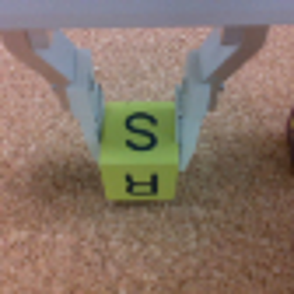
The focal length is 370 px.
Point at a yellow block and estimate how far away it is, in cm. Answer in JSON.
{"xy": [138, 159], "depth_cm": 16.7}
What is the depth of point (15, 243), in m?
0.176
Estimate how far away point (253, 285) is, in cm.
16.3
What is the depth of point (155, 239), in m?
0.177
